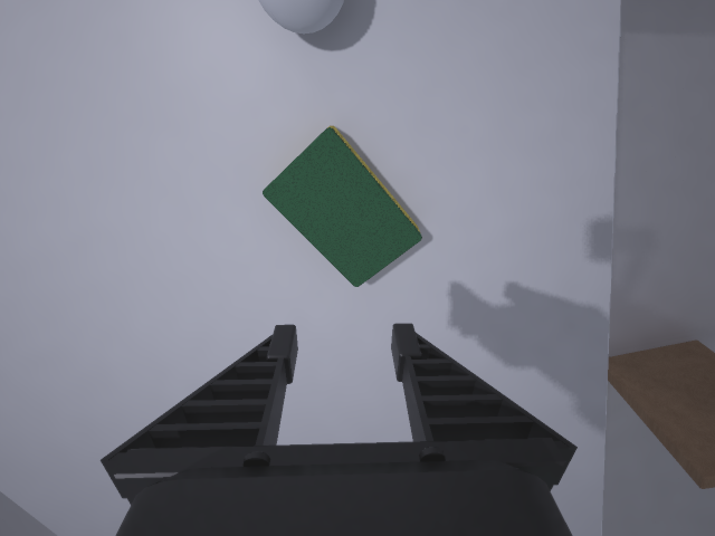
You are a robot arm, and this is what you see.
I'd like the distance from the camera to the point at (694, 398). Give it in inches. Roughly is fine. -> 45 in
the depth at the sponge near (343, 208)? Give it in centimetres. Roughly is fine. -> 26 cm
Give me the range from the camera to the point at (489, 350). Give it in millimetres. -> 349 mm
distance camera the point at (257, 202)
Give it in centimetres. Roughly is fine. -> 28 cm
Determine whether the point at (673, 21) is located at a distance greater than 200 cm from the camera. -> no
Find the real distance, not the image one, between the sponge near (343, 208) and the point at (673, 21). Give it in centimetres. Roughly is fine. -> 121 cm
